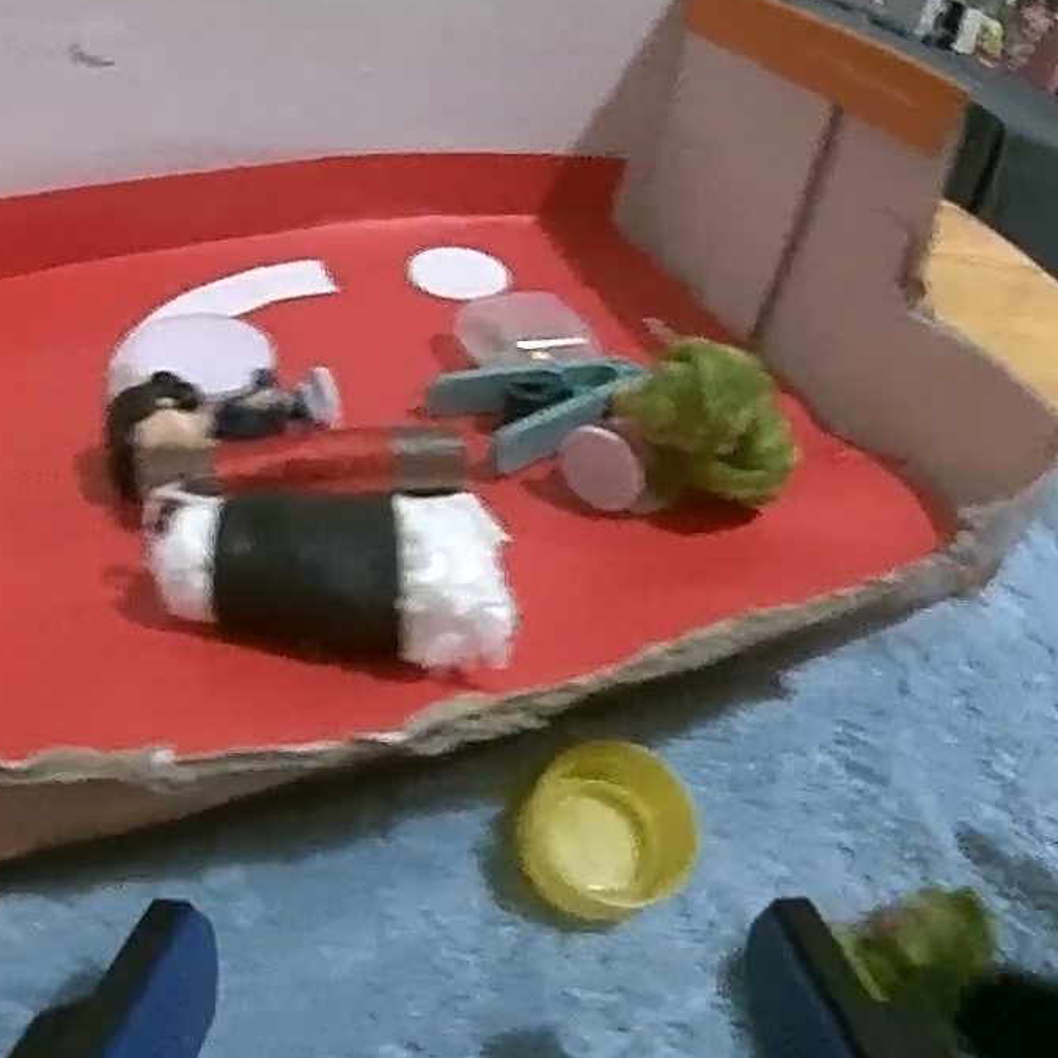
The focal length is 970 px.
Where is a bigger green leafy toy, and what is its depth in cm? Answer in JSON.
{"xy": [709, 420], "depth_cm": 20.2}
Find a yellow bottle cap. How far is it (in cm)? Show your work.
Location: (607, 832)
Endpoints: (514, 874), (684, 789)
Apparent size = √((684 - 514)² + (874 - 789)²) = 190 px
True size ≈ 3.4 cm
Distance from the camera = focal length × true size / apparent size = 970 × 3.4 / 190 = 17.4 cm
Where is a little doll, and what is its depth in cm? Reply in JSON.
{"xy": [167, 428], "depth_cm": 19.4}
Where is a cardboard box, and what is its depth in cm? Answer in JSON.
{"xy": [230, 98], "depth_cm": 25.0}
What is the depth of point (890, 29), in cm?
89.3
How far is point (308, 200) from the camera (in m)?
0.28
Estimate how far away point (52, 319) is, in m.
0.24
